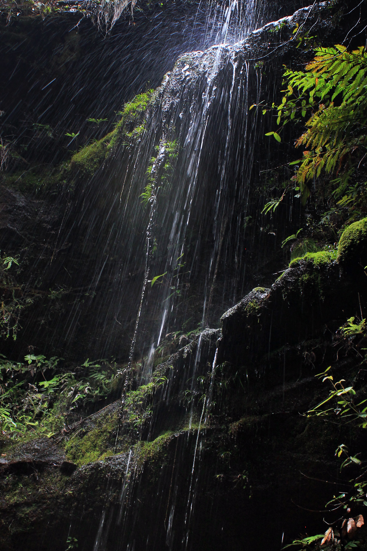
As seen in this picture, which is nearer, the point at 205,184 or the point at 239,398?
the point at 239,398

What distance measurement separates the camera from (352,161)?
3.90m

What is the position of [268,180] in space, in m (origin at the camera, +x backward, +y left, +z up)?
(-5.32, -1.17, 1.32)

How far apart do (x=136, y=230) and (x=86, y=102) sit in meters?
3.43

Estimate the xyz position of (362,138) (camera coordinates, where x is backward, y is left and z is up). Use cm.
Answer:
(-371, -169, 130)

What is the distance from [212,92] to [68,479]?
17.5 feet

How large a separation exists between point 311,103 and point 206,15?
451cm

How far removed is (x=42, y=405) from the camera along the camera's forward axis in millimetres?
4876

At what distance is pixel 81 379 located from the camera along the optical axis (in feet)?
17.5

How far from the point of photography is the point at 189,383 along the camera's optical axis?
3.93 metres

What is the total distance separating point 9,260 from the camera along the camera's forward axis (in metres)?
5.75

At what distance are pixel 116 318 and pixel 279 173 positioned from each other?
3.14m

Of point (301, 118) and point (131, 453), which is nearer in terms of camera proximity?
point (131, 453)

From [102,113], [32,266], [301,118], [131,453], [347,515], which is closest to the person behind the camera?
[347,515]

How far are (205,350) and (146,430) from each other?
1024mm

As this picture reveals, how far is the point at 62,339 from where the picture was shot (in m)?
5.71

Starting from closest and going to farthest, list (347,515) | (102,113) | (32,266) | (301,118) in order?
(347,515), (301,118), (32,266), (102,113)

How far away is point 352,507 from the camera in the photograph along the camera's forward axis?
309 cm

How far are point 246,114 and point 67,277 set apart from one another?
3.69m

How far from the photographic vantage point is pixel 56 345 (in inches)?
223

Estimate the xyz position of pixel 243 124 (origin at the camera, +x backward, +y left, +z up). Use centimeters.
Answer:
(-547, -85, 217)

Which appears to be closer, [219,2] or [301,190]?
[301,190]

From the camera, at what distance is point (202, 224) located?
5566mm
